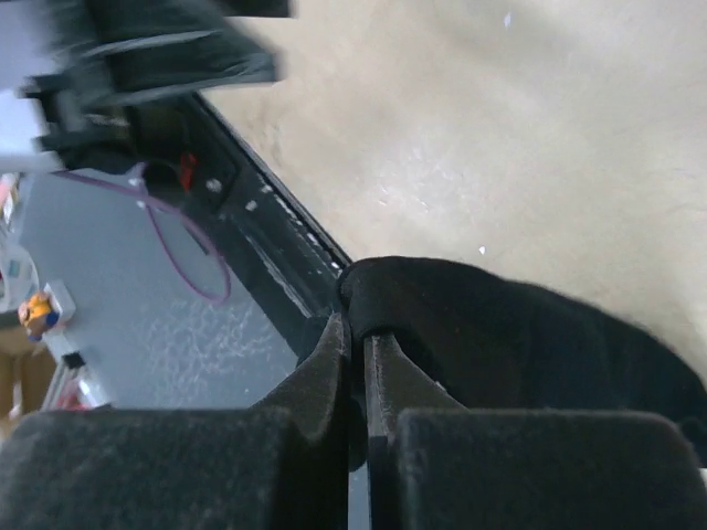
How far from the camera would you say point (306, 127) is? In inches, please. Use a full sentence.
The distance from the camera to point (306, 127) is 18 inches.
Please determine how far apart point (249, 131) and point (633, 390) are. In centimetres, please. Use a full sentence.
The distance from point (249, 131) to point (633, 390) is 41 centimetres.
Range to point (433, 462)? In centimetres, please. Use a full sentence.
The camera is separated from point (433, 462) by 3 centimetres.
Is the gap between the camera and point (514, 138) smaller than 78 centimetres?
Yes
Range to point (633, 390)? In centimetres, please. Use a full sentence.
Along the camera's viewing axis, point (633, 390) is 29 centimetres out.
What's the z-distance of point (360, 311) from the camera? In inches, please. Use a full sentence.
The camera sees point (360, 311) at a depth of 5 inches.
